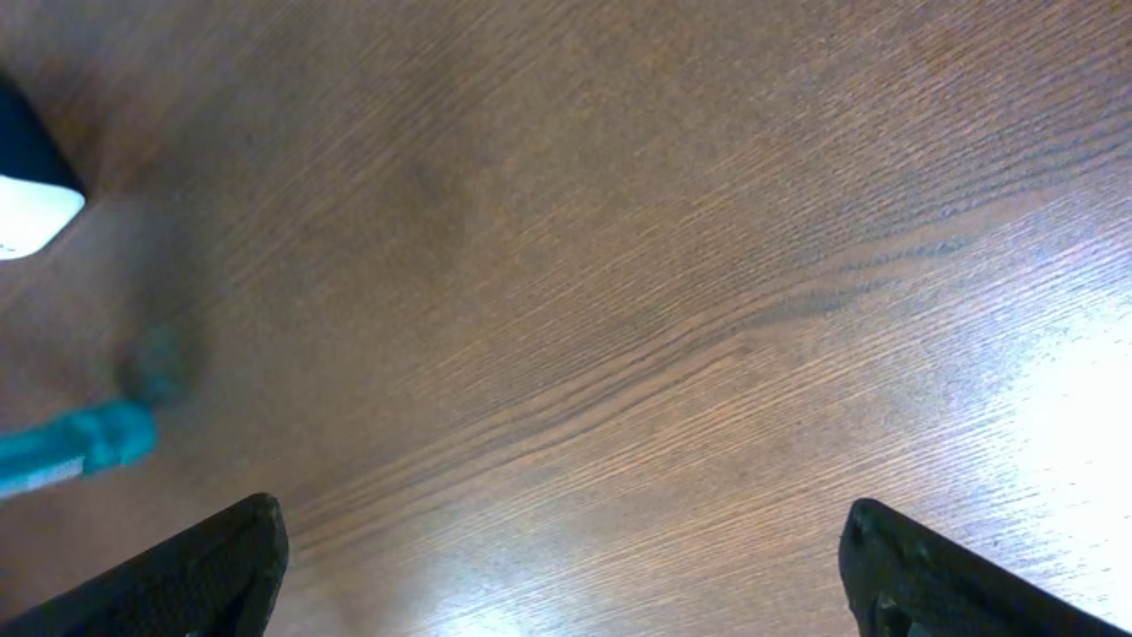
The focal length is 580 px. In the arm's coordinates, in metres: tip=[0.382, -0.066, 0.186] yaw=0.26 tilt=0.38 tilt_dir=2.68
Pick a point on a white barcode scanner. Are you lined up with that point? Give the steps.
White barcode scanner: at (41, 188)
Where the gripper would land: (678, 320)
Error right in the picture ≈ -0.375 m
Error up in the picture ≈ 0.065 m
Picture right, in the arm's axes = (cos(yaw), sin(yaw)) = (cos(0.26), sin(0.26)) = (0.966, 0.257)
Picture up, in the arm's axes = (-sin(yaw), cos(yaw)) = (-0.257, 0.966)
Move = error right × picture right + error up × picture up = -0.375 × (0.966, 0.257) + 0.065 × (-0.257, 0.966) = (-0.379, -0.034) m
Target = tip + move = (0.382, -0.066) + (-0.379, -0.034) = (0.003, -0.100) m
Length of the move = √((-0.379)² + (-0.034)²) = 0.381 m
Lined up (within 0.02 m)? 0.381 ≥ 0.02, so no
